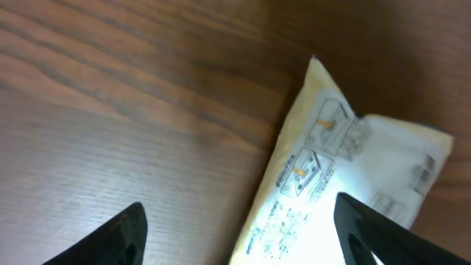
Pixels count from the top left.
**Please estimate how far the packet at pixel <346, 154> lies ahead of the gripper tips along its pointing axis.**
7.9 cm.

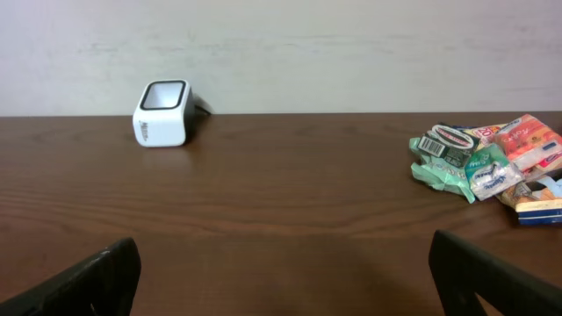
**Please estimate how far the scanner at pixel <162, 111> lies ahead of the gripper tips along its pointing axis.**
39.4 cm.

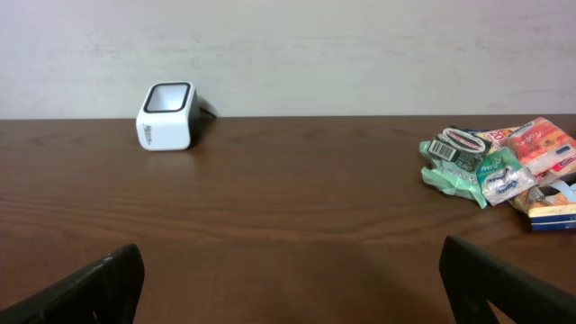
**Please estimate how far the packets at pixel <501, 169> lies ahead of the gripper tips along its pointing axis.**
25.5 cm.

